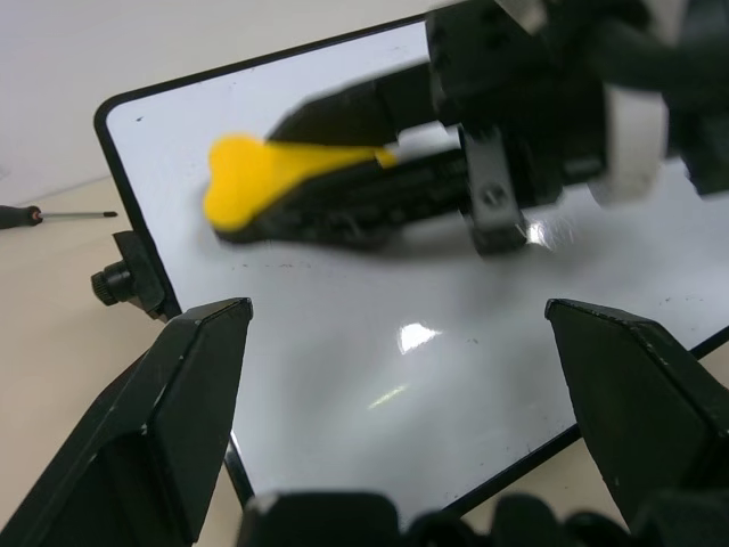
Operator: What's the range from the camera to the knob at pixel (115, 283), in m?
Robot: Around 0.141 meters.
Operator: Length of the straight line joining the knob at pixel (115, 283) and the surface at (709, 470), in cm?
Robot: Around 15.0 centimeters.
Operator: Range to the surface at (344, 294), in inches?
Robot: Around 6.3 inches.
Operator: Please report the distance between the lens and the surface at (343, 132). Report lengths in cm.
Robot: Around 15.3 centimeters.
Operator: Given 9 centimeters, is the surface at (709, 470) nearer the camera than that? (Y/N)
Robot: Y.
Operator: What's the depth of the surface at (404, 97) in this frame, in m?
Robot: Around 0.146 meters.
